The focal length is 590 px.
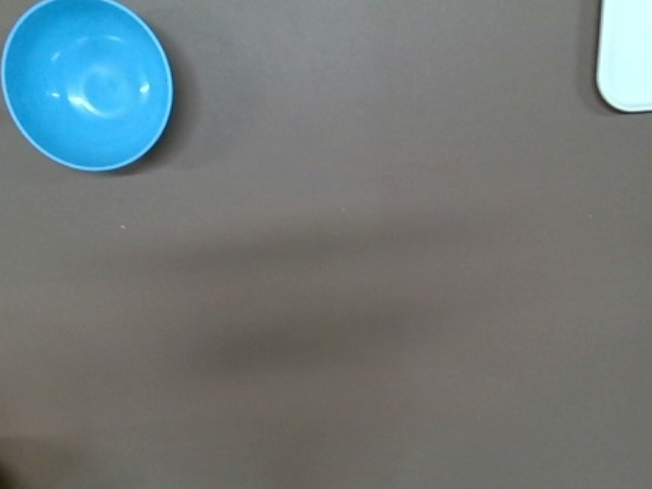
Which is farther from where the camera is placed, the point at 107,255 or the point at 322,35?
the point at 107,255

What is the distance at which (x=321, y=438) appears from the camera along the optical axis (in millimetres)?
601

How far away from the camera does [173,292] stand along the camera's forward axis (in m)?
0.558

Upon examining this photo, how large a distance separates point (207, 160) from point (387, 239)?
183mm

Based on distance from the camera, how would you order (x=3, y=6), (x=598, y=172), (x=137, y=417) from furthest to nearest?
(x=137, y=417) > (x=598, y=172) > (x=3, y=6)

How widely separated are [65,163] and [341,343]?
30.0cm

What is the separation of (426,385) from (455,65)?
12.17 inches

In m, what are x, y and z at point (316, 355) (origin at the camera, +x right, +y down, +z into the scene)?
(-0.009, 0.112, 0.580)

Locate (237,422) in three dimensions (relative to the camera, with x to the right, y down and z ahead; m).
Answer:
(-0.092, 0.185, 0.593)

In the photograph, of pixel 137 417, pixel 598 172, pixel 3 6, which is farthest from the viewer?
pixel 137 417

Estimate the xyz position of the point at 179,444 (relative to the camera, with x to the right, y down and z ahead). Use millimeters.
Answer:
(-154, 211, 596)

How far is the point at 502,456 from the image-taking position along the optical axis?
615mm

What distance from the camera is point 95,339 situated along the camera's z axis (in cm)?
56.6

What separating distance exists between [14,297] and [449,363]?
434mm

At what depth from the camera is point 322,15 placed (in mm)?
509

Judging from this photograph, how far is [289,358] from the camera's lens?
579 millimetres

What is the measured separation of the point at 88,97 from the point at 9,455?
383mm

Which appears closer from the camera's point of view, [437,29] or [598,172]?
[437,29]

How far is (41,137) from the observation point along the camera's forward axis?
1.570 feet

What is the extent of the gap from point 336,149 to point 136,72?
185 millimetres

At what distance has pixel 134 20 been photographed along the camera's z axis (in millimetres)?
461

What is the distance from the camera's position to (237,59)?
51.4 cm

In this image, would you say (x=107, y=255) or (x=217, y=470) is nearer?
(x=107, y=255)
